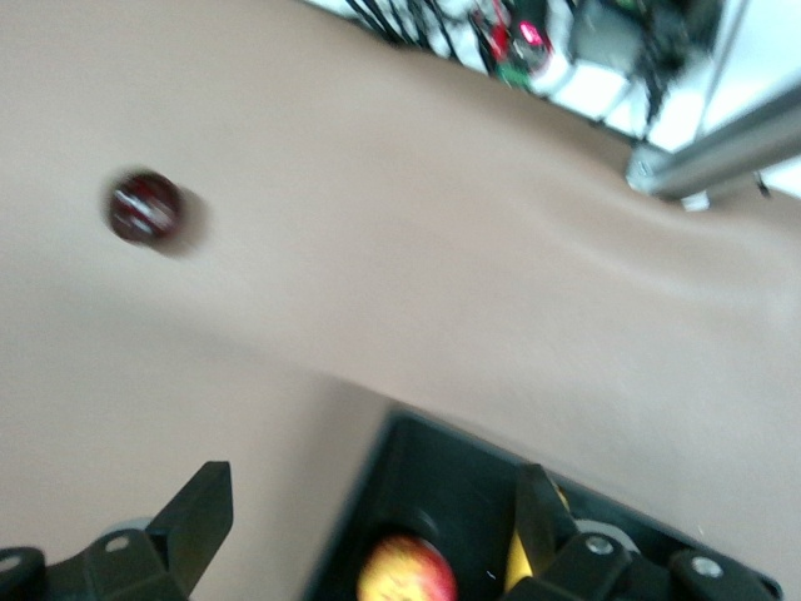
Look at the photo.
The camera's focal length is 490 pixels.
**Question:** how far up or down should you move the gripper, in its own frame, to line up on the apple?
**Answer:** 15.5 cm down

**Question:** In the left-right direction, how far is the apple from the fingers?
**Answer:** 1.0 cm to the right

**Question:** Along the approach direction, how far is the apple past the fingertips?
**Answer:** approximately 19.0 cm

